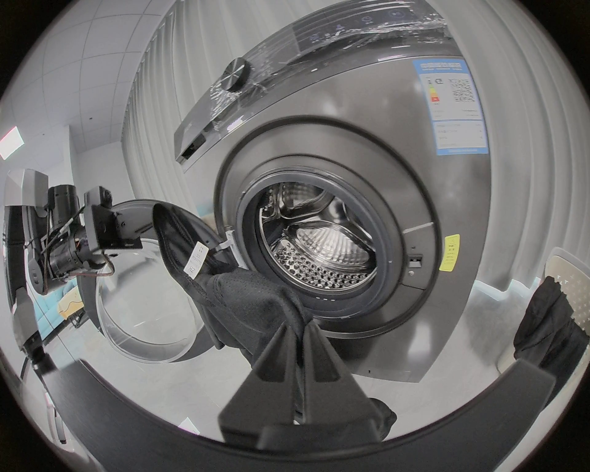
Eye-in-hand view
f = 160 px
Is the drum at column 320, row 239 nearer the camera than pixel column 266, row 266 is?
no
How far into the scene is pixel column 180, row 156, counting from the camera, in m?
about 0.33 m
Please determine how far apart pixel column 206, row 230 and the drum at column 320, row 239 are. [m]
about 0.41 m
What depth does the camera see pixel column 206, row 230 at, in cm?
about 34 cm
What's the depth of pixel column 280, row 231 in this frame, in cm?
about 64 cm
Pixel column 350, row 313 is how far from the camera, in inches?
about 11 in
